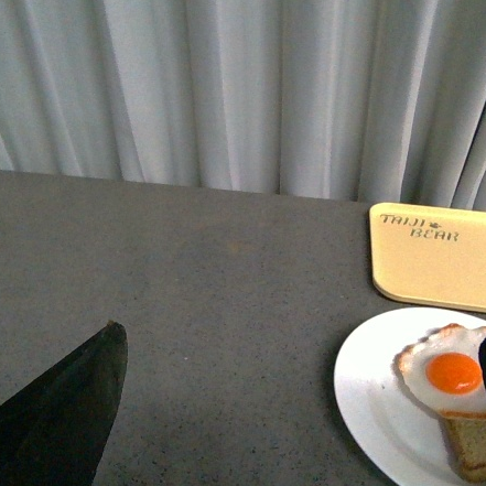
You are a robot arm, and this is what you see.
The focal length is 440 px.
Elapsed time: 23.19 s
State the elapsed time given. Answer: The elapsed time is 23.19 s.
What three-part shift, in the hand's frame, reaches the round white shallow plate at [371, 385]? [mm] Answer: You'd move 87 mm to the right, 224 mm down and 190 mm forward.
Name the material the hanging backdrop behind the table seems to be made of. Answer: Fabric
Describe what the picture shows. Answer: A white plate holding a fried egg and a piece of bread sits on a dark table near a yellow board, with a pale curtain behind and black gripper parts at the edges.
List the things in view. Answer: There is a white plate, a fried egg, a piece of bread, a yellow board or tray, a dark tabletop, a pale curtain and black gripper parts.
